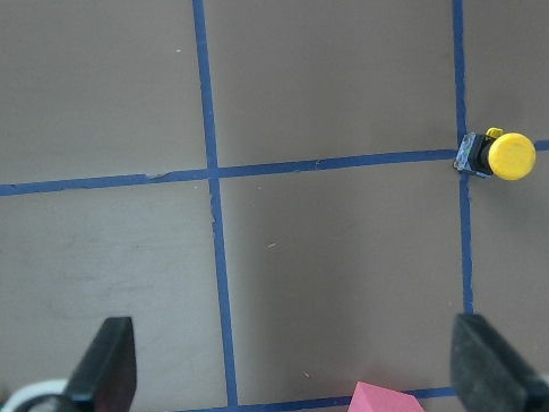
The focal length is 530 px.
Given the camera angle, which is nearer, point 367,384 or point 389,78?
point 389,78

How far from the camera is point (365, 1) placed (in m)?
0.488

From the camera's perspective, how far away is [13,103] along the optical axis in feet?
1.570

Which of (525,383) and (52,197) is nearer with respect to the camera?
(525,383)

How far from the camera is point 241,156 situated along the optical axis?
1.634 feet

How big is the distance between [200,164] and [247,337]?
0.573 feet

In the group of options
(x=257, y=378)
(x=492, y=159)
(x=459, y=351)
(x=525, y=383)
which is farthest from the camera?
(x=257, y=378)

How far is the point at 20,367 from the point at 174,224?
0.206 meters

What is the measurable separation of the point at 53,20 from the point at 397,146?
33.9 cm

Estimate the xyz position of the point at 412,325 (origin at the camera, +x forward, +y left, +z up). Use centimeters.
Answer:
(52.8, -13.6, -11.7)

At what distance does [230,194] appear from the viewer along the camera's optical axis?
1.645 ft

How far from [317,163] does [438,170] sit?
0.116 metres

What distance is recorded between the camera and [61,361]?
0.511m

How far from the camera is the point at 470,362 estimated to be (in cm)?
13.4

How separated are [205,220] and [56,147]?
15.5 centimetres

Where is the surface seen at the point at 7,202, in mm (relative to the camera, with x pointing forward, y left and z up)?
(489, 251, 4)

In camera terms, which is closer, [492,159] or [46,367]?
[492,159]

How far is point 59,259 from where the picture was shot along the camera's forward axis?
49.9 cm

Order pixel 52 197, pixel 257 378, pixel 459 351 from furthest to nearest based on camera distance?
pixel 257 378 → pixel 52 197 → pixel 459 351

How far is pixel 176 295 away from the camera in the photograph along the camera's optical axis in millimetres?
510

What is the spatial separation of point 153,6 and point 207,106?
0.103 m

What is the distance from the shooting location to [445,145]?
0.509 metres

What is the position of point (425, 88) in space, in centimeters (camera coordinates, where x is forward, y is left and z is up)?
(50.1, -14.1, 11.0)
